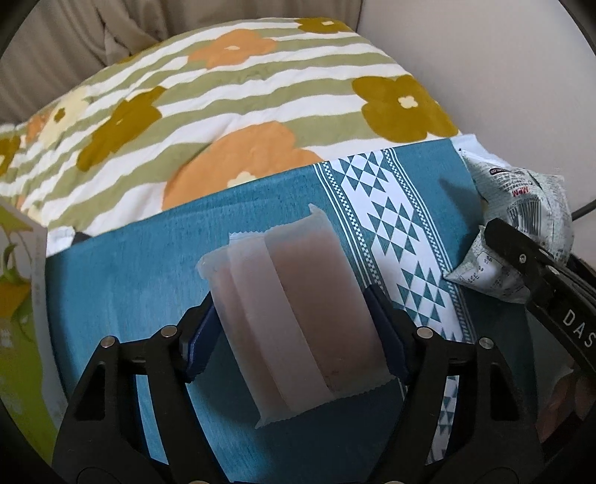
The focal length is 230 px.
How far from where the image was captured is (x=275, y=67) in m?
0.527

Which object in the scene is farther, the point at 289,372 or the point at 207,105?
the point at 207,105

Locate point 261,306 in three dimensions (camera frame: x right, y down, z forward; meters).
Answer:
(-0.014, 0.031, 0.087)

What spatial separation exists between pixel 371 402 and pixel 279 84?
624mm

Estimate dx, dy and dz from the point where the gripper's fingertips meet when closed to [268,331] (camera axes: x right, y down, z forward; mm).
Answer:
(-11, 6, -46)

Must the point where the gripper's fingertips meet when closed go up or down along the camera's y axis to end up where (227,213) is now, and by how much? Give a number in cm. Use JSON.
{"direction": "up", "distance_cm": 4.5}

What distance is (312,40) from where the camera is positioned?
0.586 meters

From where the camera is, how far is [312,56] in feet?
1.837

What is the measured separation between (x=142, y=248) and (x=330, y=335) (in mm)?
133

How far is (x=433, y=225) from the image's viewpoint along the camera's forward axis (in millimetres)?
155

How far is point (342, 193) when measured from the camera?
0.156 m

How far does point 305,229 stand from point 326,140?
36.2 centimetres

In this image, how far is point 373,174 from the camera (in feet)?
0.535

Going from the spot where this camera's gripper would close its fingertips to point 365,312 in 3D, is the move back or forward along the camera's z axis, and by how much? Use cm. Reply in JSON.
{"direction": "back", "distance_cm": 4.2}

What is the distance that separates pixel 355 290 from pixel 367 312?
0.011 metres

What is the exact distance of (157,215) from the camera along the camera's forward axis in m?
0.141

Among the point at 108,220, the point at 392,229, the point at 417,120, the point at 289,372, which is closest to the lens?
the point at 289,372

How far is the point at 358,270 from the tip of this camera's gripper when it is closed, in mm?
41

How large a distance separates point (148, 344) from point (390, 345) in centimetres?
9.0

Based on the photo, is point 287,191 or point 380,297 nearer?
point 380,297

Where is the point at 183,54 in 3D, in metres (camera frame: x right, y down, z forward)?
(-0.383, -0.590, 0.529)

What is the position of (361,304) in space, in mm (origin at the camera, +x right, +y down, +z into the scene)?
(27, 31, 89)

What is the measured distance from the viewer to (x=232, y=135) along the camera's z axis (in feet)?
1.396

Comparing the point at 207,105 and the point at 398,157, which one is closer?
the point at 398,157

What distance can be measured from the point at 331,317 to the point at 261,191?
0.096m

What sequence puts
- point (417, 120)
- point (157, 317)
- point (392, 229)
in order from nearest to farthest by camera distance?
point (157, 317)
point (392, 229)
point (417, 120)

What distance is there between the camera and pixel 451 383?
107 mm
